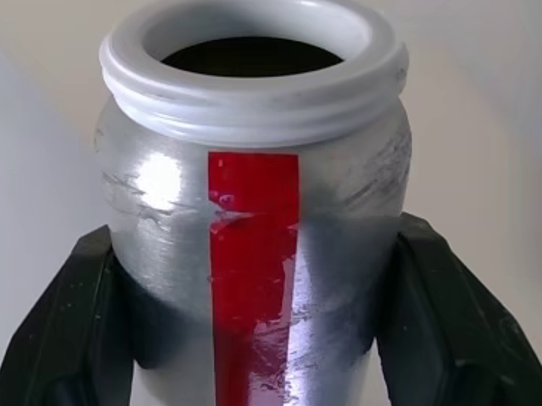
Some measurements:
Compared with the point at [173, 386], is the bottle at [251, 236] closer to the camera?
Yep.
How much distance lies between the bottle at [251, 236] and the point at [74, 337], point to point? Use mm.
30 millimeters.
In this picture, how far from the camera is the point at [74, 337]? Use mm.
82 millimeters.
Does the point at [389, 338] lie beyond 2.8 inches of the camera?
Yep.
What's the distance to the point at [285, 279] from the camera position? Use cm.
9 centimeters.
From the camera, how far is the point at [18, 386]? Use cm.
7 centimeters.
